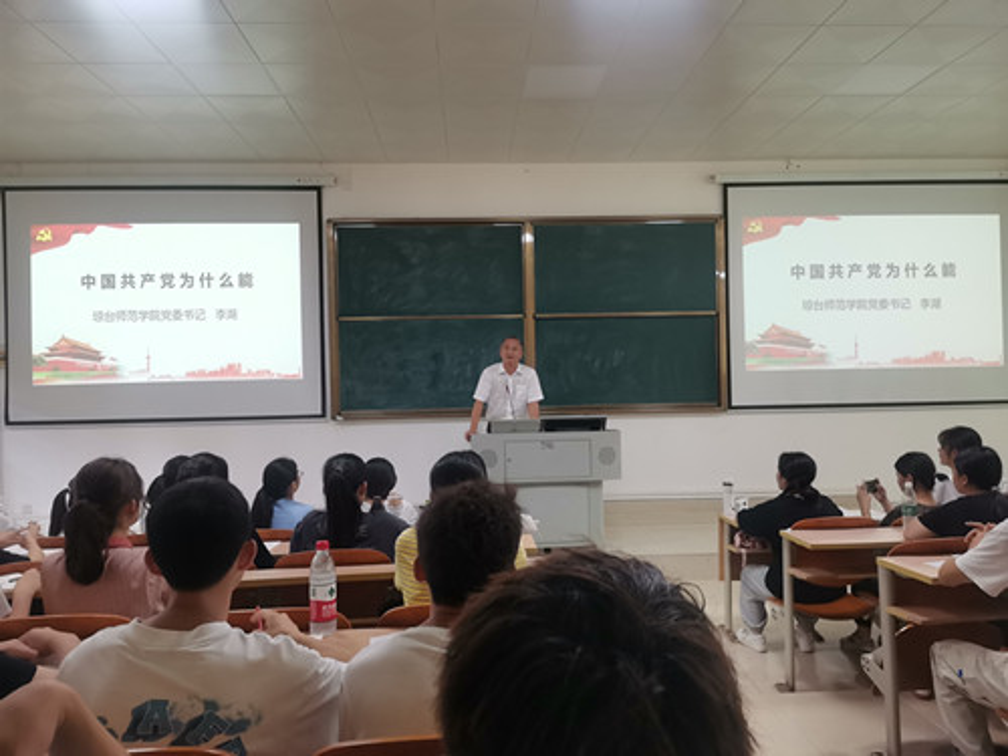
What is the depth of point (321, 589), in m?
1.768
